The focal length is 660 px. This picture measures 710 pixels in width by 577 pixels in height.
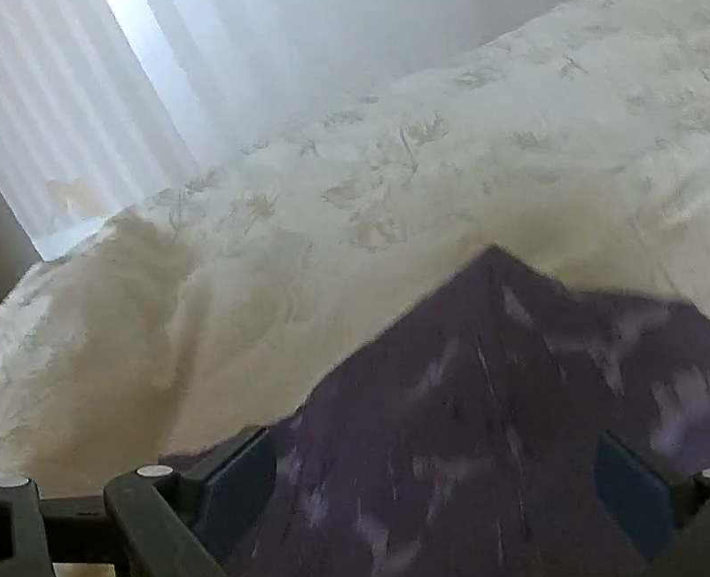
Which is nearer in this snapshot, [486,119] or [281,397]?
[281,397]

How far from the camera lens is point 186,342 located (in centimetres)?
49.8

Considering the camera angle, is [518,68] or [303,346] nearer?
[303,346]

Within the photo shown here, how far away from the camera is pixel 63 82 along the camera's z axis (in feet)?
4.509

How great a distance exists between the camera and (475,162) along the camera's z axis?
0.548 metres

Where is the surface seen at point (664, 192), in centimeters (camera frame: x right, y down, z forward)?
(20.3, -6.4, 39.7)

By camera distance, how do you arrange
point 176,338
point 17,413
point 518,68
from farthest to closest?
point 518,68 → point 176,338 → point 17,413

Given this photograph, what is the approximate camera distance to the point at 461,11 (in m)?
1.389

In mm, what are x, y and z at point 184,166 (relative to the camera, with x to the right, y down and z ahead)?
(-391, -275, 1444)

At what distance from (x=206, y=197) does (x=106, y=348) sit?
0.285 meters

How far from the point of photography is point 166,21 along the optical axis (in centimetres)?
128.3

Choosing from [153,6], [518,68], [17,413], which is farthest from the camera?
[153,6]

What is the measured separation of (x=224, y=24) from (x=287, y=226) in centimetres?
90.4

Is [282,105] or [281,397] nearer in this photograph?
[281,397]

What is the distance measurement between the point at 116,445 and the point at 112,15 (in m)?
1.175

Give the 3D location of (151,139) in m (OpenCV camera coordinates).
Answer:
(-0.470, -0.335, 1.423)

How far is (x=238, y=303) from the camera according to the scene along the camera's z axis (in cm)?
51.8

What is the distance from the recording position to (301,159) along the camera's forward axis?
706 millimetres

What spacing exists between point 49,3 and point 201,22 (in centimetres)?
37.9

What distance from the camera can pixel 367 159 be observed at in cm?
64.7

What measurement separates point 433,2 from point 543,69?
0.823 m

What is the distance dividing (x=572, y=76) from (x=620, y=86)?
0.071 metres

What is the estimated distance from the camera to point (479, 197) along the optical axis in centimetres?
49.8
